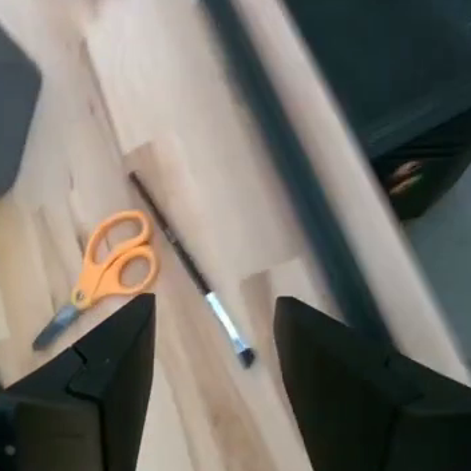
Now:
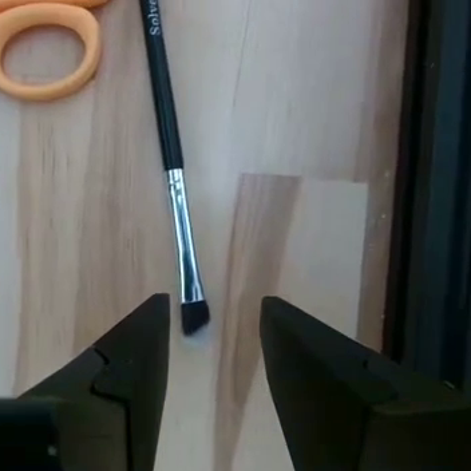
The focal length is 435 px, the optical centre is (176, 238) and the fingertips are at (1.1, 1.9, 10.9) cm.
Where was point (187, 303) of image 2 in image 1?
[240, 352]
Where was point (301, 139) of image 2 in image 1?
[259, 251]
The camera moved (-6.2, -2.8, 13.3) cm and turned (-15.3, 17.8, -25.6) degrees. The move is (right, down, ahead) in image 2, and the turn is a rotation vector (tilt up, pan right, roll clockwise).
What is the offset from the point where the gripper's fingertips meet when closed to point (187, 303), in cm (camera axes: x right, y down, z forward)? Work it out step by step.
Same point in image 1: (240, 352)
Lens distortion: small
With the camera's turn undone = (240, 352) rotated by (15.3, -17.8, 25.6) degrees = (78, 223)
Disparity in x = 78 - 187 = -109 px
Pixels from centre = 78 - 176 = -98 px
Depth = (focal length * move right - pixels from centre * move ahead) / disparity = (435 * (-6.2) - (-98) * 13.3) / (-109) = (-2697 - (-1303.4)) / (-109) = -1393.6 / (-109) = 12.8 cm
Right of the camera = (x - centre x) * depth / focal length = (187 - 176) * 12.8 / 435 = 0.3 cm
Down from the camera = (y - centre y) * depth / focal length = (303 - 238) * 12.8 / 435 = 1.9 cm
From the fingertips = (right, down, depth) - fingertips = (0.3, 1.9, 12.8) - (1.1, 1.9, 10.9) = (-0.8, 0.0, 1.9) cm
Between the fingers? no
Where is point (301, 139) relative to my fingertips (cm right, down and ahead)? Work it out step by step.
Same point in image 1: (259, 251)
Lens distortion: small
With the camera's turn undone = (259, 251) rotated by (15.3, -17.8, 25.6) degrees = (139, 141)
Disparity in x = 139 - 301 = -162 px
Pixels from centre = 139 - 176 = -37 px
Depth = (focal length * move right - pixels from centre * move ahead) / disparity = (435 * (-6.2) - (-37) * 13.3) / (-162) = (-2697 - (-492.1)) / (-162) = -2204.9 / (-162) = 13.6 cm
Right of the camera = (x - centre x) * depth / focal length = (301 - 176) * 13.6 / 435 = 3.9 cm
Down from the camera = (y - centre y) * depth / focal length = (139 - 238) * 13.6 / 435 = -3.1 cm
From the fingertips = (right, down, depth) - fingertips = (3.9, -3.1, 13.6) - (1.1, 1.9, 10.9) = (2.8, -5.0, 2.7) cm
Between the fingers? no
